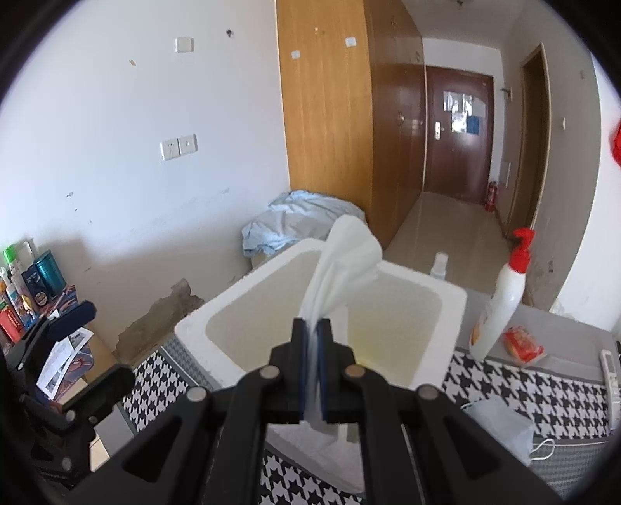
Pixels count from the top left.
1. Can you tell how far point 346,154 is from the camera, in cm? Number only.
125.6
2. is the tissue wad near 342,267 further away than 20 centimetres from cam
No
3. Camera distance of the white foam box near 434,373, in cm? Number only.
11.8
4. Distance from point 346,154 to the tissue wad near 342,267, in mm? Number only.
1302
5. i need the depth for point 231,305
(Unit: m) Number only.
0.184
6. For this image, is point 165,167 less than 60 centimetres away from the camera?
No
